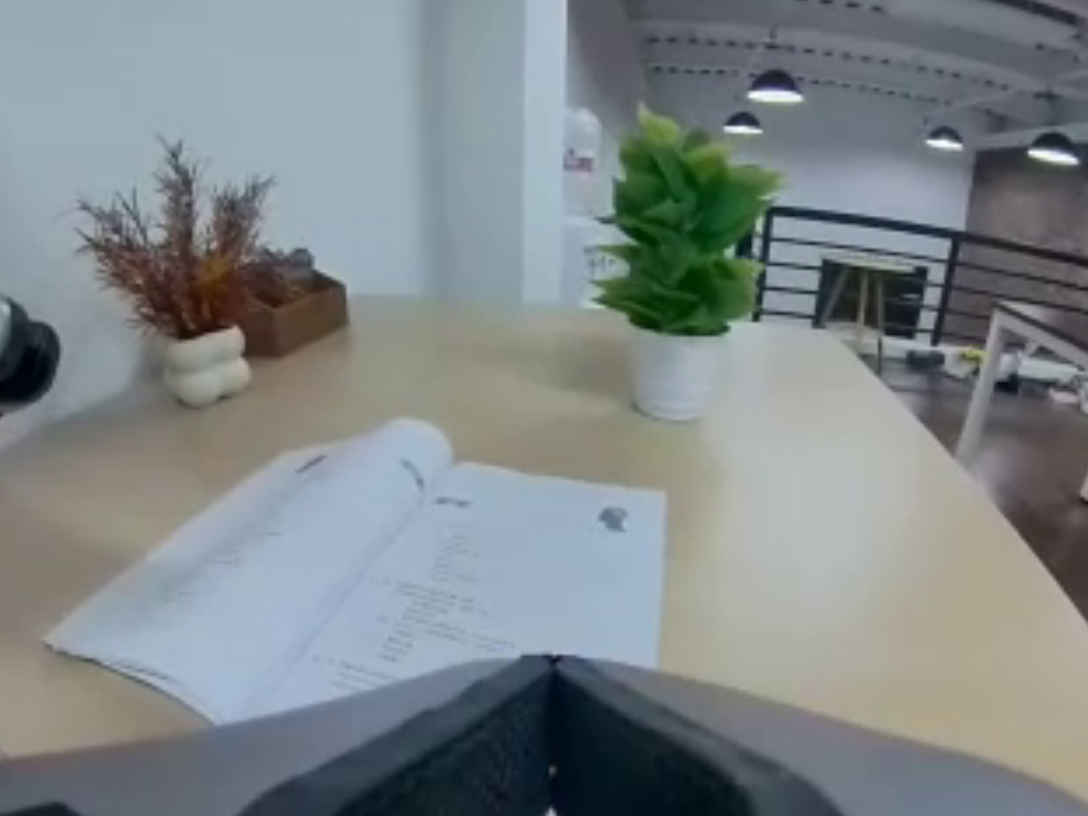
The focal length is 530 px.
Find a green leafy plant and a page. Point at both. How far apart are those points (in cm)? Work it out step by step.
Green leafy plant: pixel (690, 201), depth ≈ 42.9 cm
Page: pixel (232, 600), depth ≈ 23.9 cm
Difference across the image ≈ 39.1 cm
Depth difference = 42.9 - 23.9 = 19.0 cm
Straight-line distance = sqrt(difference across the image^2 + depth difference^2) = sqrt(39.1^2 + 19.0^2) = 43.5 cm
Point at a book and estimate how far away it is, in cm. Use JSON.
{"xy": [365, 562], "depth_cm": 30.1}
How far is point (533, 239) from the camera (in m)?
1.611
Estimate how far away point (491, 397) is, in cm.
59.0
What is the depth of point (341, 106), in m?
0.991
